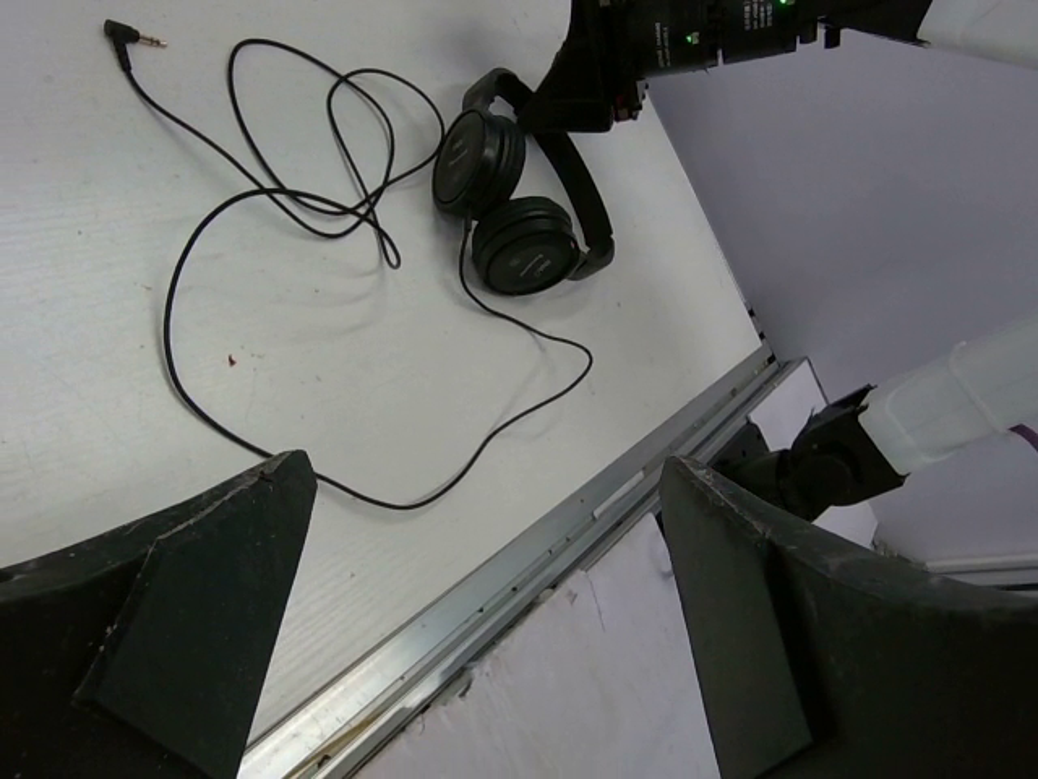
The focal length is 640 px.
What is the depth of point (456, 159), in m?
0.399
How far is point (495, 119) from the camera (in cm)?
38.2
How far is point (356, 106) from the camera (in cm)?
40.6
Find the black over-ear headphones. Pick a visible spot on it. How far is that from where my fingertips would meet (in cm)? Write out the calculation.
Where the fingertips would meet: pixel (483, 467), depth ≈ 14.9 cm
Black over-ear headphones: pixel (524, 242), depth ≈ 39.1 cm
Ahead = object depth - fingertip depth = 39.1 - 14.9 = 24.2 cm
Right of the fingertips ≈ 1.6 cm
Down from the fingertips ≈ -11.1 cm
Total distance = √(ahead² + right² + down²) = √(24.2² + 1.6² + (-11.1)²) = 26.7 cm
